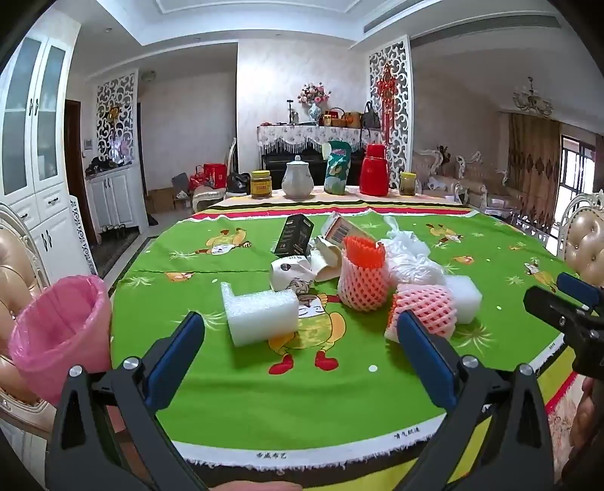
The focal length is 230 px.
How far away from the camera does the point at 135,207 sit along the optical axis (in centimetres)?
255.7

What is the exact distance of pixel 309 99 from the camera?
239.0 cm

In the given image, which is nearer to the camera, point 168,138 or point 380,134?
point 380,134

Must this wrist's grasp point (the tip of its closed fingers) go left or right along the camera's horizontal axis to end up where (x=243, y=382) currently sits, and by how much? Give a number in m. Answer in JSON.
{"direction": "left", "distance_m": 0.059}

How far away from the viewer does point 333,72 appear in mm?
2429

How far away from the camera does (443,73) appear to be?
2610mm

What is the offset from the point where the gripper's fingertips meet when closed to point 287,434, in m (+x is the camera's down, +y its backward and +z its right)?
(0.126, -0.023, -0.012)

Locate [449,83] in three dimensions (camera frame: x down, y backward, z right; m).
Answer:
(-2.935, -2.715, 2.630)

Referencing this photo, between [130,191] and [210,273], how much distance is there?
305.0cm

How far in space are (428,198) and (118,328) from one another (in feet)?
3.945

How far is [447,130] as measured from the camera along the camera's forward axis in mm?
3078

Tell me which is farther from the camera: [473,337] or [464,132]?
[464,132]

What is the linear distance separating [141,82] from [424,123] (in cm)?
461.9

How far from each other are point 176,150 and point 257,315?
13.521ft

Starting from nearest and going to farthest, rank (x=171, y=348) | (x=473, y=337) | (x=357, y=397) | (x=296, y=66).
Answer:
(x=171, y=348) < (x=357, y=397) < (x=473, y=337) < (x=296, y=66)

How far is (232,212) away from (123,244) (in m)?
2.576

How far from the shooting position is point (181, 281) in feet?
1.211

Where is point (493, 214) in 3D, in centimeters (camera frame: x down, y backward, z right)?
(-58.3, -296.3, 331.3)

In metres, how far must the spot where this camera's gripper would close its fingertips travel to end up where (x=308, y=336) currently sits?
0.156

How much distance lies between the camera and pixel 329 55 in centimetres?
231.4

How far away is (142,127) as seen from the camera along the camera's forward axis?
2.973m

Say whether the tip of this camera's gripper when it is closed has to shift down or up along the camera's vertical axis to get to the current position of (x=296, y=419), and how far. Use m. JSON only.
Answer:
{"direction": "down", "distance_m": 0.119}

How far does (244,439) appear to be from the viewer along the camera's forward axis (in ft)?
0.476

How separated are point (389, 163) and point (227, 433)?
9.862 ft

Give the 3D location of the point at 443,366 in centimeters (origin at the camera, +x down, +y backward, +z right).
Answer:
(4.4, -6.6, 5.3)

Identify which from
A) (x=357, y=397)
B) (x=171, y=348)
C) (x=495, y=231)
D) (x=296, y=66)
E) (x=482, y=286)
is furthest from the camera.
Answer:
(x=296, y=66)
